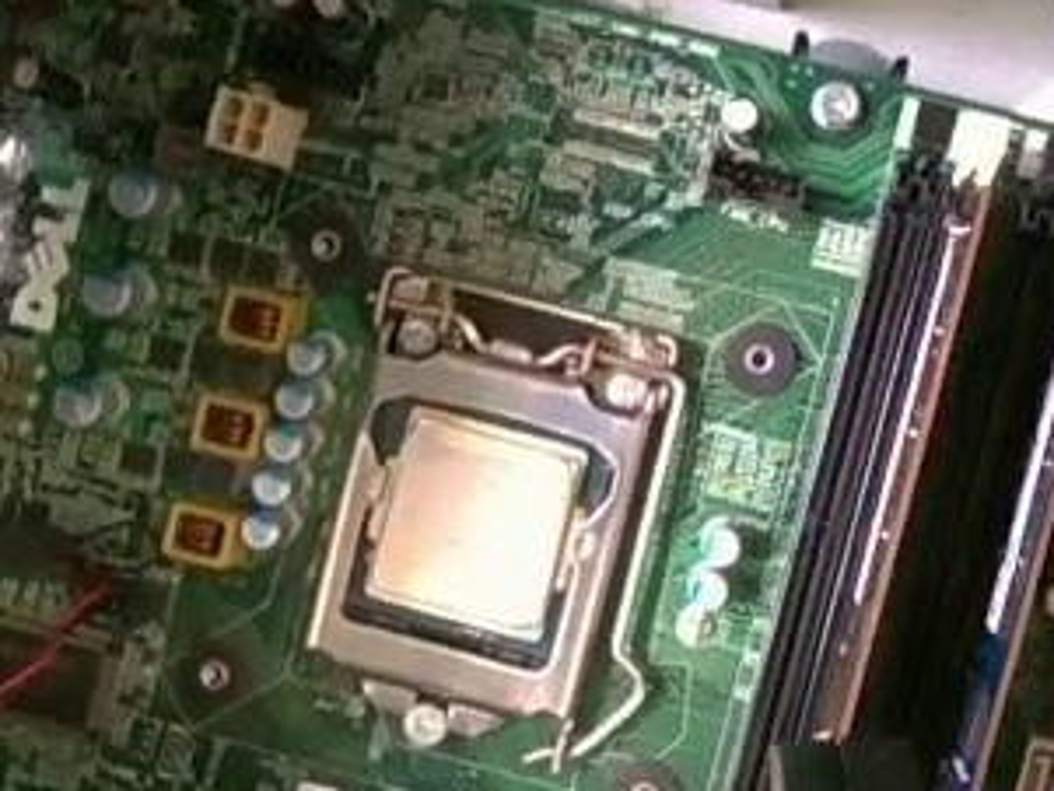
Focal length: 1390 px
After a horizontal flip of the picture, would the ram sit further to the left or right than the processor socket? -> left
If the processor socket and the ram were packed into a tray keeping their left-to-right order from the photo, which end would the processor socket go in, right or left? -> left
